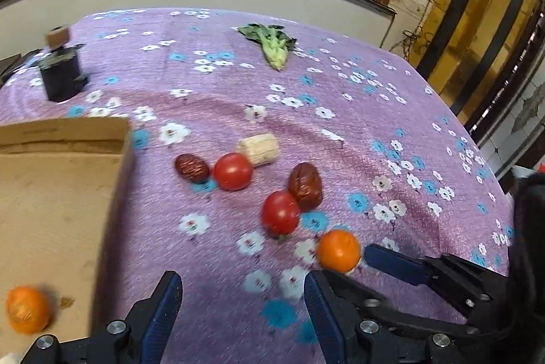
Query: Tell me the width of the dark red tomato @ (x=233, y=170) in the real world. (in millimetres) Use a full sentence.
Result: The width of the dark red tomato @ (x=233, y=170) is 31 mm.
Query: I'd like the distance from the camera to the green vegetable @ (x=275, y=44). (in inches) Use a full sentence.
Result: In camera coordinates, the green vegetable @ (x=275, y=44) has a depth of 14.2 in.
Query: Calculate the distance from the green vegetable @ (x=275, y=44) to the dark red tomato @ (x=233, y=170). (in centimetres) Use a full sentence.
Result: The dark red tomato @ (x=233, y=170) lies at a distance from the green vegetable @ (x=275, y=44) of about 29.1 cm.
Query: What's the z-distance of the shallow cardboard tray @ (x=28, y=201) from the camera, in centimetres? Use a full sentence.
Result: In camera coordinates, the shallow cardboard tray @ (x=28, y=201) has a depth of 17.0 cm.
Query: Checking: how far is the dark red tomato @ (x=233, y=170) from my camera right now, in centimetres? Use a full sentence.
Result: From the viewpoint of this photo, the dark red tomato @ (x=233, y=170) is 20.0 cm away.
